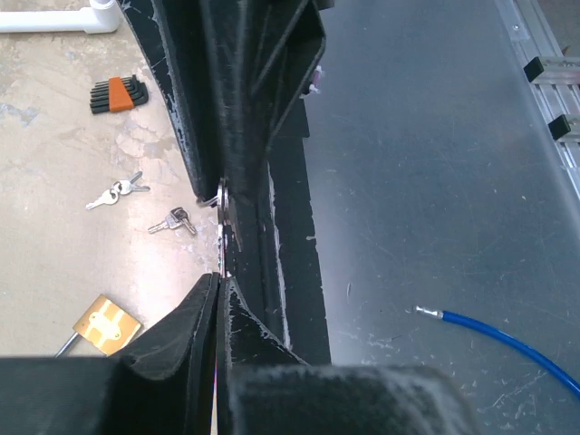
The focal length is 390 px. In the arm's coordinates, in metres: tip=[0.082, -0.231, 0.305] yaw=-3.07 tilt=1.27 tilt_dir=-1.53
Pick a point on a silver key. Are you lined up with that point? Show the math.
Silver key: pixel (125, 186)
Spot straight below the gripper: (208, 356)
Gap right in the image ≈ -0.107 m
Gap up in the image ≈ 0.197 m
Image right, in the arm's axes = (cos(yaw), sin(yaw)) = (cos(-3.07), sin(-3.07)) = (-0.997, -0.072)
Image up, in the arm's axes = (-sin(yaw), cos(yaw)) = (0.072, -0.997)
Move = gap right * image right + gap up * image up = -0.107 * (-0.997, -0.072) + 0.197 * (0.072, -0.997) = (0.121, -0.189) m
Target = tip + move = (0.082, -0.231) + (0.121, -0.189) = (0.203, -0.420) m
Length of the move = sqrt(0.121^2 + (-0.189)^2) = 0.224 m
Lined up (within 0.02 m)? 0.224 >= 0.02, so no
